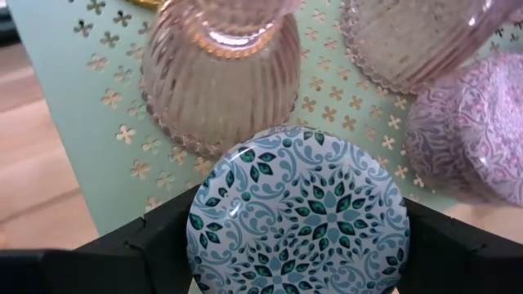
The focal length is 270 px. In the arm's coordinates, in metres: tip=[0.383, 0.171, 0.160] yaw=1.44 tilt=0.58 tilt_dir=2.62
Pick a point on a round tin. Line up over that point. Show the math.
Round tin: pixel (298, 220)
Spot straight below the gripper: (288, 195)
Error right in the picture ≈ -0.008 m, ignoring height (the point only appears right of the landing spot because of the viewpoint)
Error up in the picture ≈ -0.007 m
Picture right, in the arm's axes = (cos(yaw), sin(yaw)) = (cos(1.44), sin(1.44)) = (0.130, 0.991)
Picture up, in the arm's axes = (-sin(yaw), cos(yaw)) = (-0.991, 0.130)
Move = error right * picture right + error up * picture up = -0.008 * (0.130, 0.991) + (-0.007) * (-0.991, 0.130) = (0.006, -0.009) m
Goal = tip + move = (0.383, 0.171) + (0.006, -0.009) = (0.389, 0.162) m
Distance to move = sqrt(0.006^2 + (-0.009)^2) = 0.011 m
Lined up before the move (within 0.02 m)? 0.011 < 0.02, so yes
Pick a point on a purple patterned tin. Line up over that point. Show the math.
Purple patterned tin: pixel (473, 140)
Spot straight below the gripper: (288, 195)
Error right in the picture ≈ 0.058 m
Error up in the picture ≈ 0.019 m
Picture right, in the arm's axes = (cos(yaw), sin(yaw)) = (cos(1.44), sin(1.44)) = (0.130, 0.991)
Picture up, in the arm's axes = (-sin(yaw), cos(yaw)) = (-0.991, 0.130)
Move = error right * picture right + error up * picture up = 0.058 * (0.130, 0.991) + 0.019 * (-0.991, 0.130) = (-0.011, 0.060) m
Goal = tip + move = (0.383, 0.171) + (-0.011, 0.060) = (0.372, 0.231) m
Distance to move = sqrt((-0.011)^2 + 0.060^2) = 0.061 m
Lined up before the move (within 0.02 m)? 0.061 >= 0.02, so no
